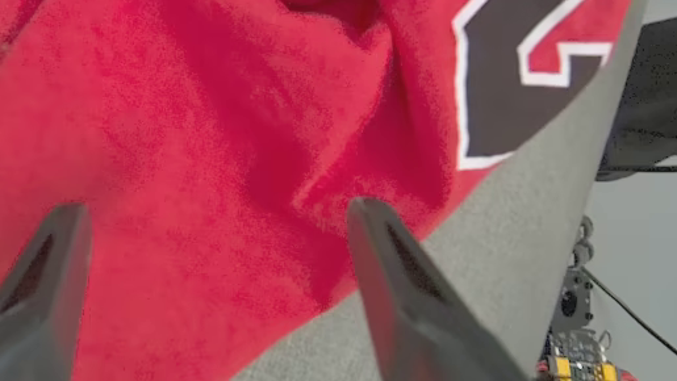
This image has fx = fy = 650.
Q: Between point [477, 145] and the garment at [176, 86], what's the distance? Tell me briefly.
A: Around 7.7 centimetres, point to point.
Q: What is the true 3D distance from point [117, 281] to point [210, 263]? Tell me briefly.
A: About 2.3 centimetres.
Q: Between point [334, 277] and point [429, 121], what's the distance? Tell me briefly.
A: About 4.6 centimetres, straight-line.
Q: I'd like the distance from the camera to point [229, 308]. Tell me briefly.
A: About 16.4 centimetres.
